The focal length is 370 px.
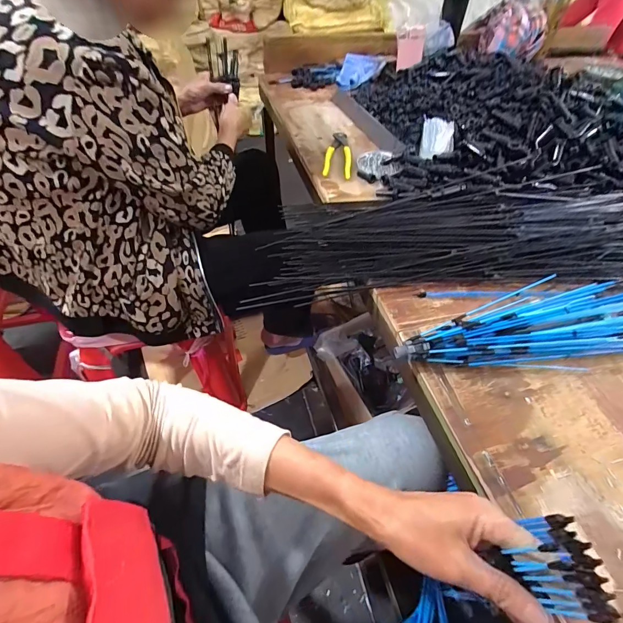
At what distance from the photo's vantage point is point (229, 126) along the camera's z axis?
30.46 inches

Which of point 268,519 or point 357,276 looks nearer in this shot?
point 268,519

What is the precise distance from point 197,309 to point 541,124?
752 millimetres

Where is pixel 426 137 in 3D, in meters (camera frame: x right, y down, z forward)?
(0.235, -0.357, 0.763)

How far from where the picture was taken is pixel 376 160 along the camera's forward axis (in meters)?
0.729

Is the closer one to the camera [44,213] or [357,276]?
[357,276]

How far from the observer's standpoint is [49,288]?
68.5 centimetres

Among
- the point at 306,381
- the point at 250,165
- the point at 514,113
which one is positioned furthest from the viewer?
the point at 306,381

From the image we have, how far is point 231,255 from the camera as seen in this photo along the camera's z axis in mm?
748

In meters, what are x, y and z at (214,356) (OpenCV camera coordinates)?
(-0.241, 0.112, 0.932)

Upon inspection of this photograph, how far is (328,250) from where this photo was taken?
1.773ft

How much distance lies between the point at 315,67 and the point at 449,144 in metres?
0.500

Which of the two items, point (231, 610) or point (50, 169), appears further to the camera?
point (50, 169)

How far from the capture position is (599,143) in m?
0.683

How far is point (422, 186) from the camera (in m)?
0.654

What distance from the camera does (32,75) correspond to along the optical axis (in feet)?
1.564

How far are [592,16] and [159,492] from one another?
1.984 metres

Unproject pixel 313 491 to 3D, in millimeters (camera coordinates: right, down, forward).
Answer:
(2, 150, 310)

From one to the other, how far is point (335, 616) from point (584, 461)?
2.429 feet

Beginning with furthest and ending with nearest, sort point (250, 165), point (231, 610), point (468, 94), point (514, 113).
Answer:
point (250, 165)
point (468, 94)
point (514, 113)
point (231, 610)

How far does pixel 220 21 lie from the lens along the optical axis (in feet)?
5.952

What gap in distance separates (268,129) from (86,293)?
2.169 feet

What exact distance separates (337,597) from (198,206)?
2.992 feet
